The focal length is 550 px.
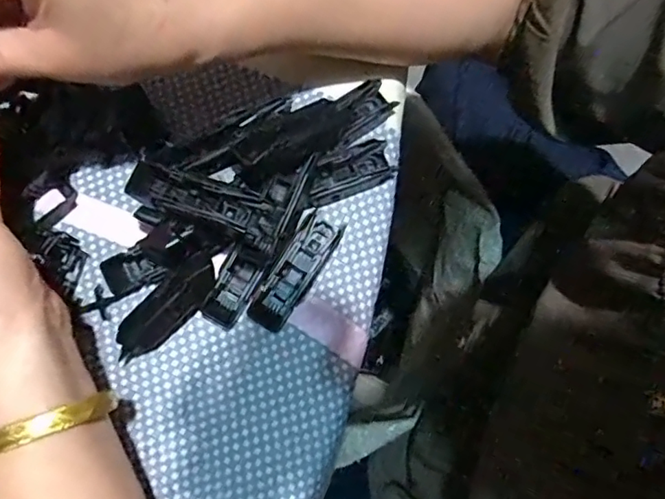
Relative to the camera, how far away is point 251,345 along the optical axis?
0.287 meters

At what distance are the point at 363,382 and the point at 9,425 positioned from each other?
2.099 ft

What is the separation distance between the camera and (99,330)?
289mm

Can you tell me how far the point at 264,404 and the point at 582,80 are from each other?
0.238 metres

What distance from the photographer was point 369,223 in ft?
0.983

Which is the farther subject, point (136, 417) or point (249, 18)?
point (136, 417)

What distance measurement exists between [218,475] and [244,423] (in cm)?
2.8

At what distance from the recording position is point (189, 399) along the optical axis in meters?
0.281

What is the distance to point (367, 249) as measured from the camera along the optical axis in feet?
0.973

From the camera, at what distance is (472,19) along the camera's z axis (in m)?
0.299

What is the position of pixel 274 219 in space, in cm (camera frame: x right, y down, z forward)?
(-3.0, -1.6, 28.6)

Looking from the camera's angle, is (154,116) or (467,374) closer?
(154,116)

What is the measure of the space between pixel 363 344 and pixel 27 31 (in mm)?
207

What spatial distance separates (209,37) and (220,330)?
145 mm

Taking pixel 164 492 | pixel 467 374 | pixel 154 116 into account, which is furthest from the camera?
pixel 467 374

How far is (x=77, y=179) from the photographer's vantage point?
30.7 cm

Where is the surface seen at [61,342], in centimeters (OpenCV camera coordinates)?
(-10.6, 3.6, 21.4)

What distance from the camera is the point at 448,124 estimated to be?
552 mm

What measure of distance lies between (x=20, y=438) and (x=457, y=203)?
0.466m

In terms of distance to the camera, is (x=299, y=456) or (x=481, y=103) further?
(x=481, y=103)

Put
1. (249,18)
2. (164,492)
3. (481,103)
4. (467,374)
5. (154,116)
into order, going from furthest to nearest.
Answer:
1. (481,103)
2. (467,374)
3. (154,116)
4. (164,492)
5. (249,18)

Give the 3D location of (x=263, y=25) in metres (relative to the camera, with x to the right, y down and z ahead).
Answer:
(-0.031, -0.101, 0.247)

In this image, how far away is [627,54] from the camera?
270 mm
